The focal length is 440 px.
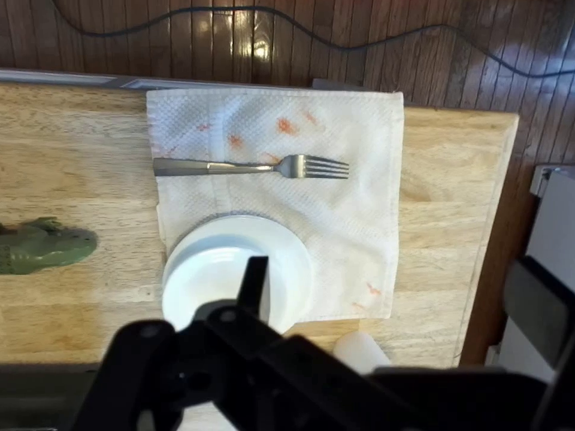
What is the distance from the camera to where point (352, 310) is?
581mm

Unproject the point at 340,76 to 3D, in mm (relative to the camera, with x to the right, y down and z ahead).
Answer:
(170, -443, 1401)

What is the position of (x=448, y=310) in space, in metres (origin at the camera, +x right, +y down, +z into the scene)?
(0.227, 0.135, 0.609)

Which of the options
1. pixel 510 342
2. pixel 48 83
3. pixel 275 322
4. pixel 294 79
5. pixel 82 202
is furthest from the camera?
pixel 510 342

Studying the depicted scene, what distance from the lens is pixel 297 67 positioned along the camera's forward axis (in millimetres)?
1371

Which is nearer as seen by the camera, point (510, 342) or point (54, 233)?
point (54, 233)

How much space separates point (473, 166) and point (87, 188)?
43.9cm

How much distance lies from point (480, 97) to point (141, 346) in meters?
1.616

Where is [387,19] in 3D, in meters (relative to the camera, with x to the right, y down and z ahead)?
(0.310, -0.605, 1.346)

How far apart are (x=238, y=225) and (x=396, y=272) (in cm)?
22.1

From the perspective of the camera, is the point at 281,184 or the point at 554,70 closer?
the point at 281,184

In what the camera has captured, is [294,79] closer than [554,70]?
Yes

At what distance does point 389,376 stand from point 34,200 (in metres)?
0.471

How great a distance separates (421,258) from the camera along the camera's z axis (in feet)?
1.868

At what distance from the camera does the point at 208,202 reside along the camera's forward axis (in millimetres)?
489

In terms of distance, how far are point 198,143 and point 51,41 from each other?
1044 mm

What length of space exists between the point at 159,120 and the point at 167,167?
0.049 m

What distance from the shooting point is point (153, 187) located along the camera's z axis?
1.565 ft

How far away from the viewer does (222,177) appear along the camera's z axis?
1.574ft

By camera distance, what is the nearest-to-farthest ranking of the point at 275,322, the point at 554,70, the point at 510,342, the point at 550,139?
the point at 275,322, the point at 554,70, the point at 550,139, the point at 510,342

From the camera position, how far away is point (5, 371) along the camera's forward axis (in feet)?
1.725

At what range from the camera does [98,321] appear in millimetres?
530

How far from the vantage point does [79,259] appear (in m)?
0.455
